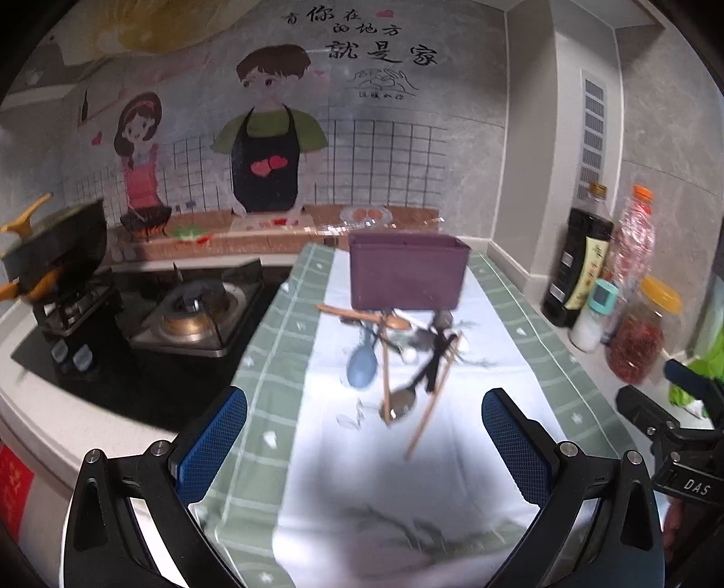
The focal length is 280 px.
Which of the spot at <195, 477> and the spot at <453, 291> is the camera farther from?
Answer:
the spot at <453, 291>
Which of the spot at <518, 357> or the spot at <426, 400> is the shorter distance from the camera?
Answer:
the spot at <426, 400>
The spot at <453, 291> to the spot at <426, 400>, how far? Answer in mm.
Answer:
202 mm
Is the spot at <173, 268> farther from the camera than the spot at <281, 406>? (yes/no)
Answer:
yes
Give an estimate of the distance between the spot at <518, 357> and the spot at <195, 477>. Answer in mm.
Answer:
404 mm
